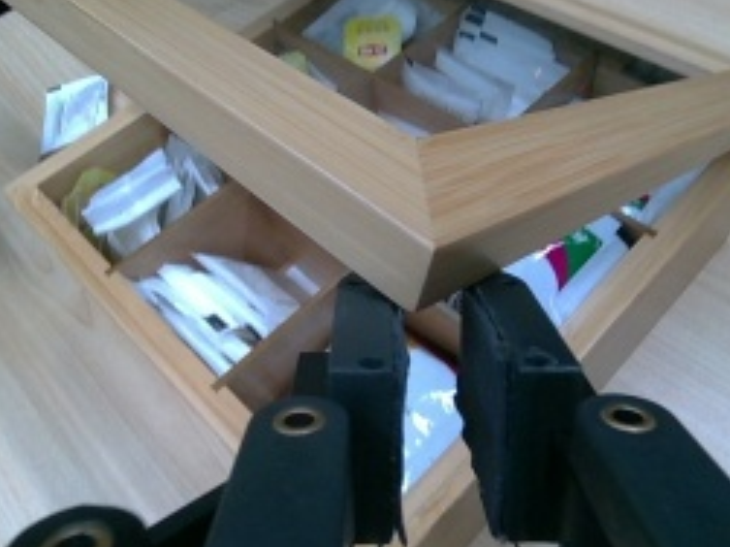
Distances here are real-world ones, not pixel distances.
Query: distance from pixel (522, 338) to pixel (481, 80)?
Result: 221 millimeters
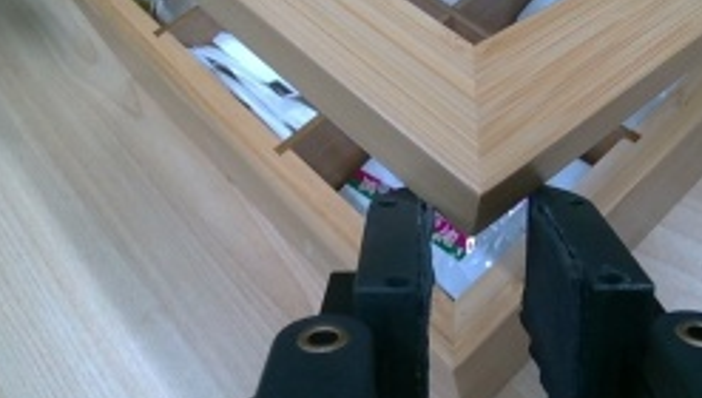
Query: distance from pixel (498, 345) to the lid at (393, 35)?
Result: 89 millimeters
